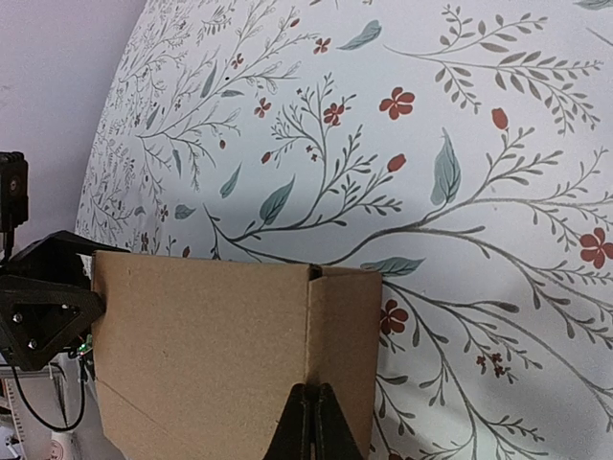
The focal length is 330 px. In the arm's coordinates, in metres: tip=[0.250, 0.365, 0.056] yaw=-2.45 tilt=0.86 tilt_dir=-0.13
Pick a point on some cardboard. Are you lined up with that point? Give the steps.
Cardboard: pixel (205, 344)
Spot straight below the gripper: (311, 396)
Gap right in the image ~ -0.047 m
Gap up in the image ~ 0.012 m
Image right, in the arm's axes = (cos(yaw), sin(yaw)) = (cos(-2.45), sin(-2.45)) = (-0.770, -0.638)
Image up, in the arm's axes = (-sin(yaw), cos(yaw)) = (0.638, -0.770)
Move = gap right * image right + gap up * image up = -0.047 * (-0.770, -0.638) + 0.012 * (0.638, -0.770) = (0.044, 0.021) m
Goal = tip + move = (0.250, 0.365) + (0.044, 0.021) = (0.294, 0.386) m
Distance to move = sqrt(0.044**2 + 0.021**2) = 0.049 m
Lined up (within 0.02 m)? 0.049 >= 0.02, so no
